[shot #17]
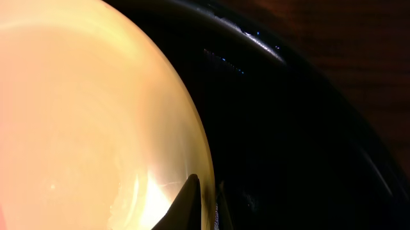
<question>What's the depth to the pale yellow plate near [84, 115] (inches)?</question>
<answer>around 4.0 inches</answer>
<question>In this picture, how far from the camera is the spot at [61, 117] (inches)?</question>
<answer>around 4.1 inches</answer>
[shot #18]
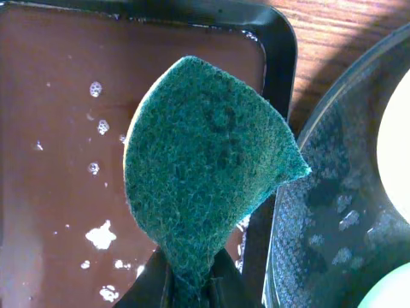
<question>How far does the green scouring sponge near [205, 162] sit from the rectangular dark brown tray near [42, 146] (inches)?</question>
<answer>around 5.4 inches</answer>
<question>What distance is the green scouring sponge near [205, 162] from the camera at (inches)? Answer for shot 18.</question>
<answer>around 3.2 inches</answer>
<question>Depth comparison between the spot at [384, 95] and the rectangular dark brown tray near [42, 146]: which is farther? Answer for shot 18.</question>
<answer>the spot at [384, 95]</answer>
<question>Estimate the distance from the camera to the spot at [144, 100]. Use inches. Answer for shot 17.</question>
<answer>around 3.9 inches</answer>
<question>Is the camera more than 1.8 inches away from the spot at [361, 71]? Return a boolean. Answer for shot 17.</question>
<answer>true</answer>
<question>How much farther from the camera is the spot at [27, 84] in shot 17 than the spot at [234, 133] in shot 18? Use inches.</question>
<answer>0.8 inches</answer>
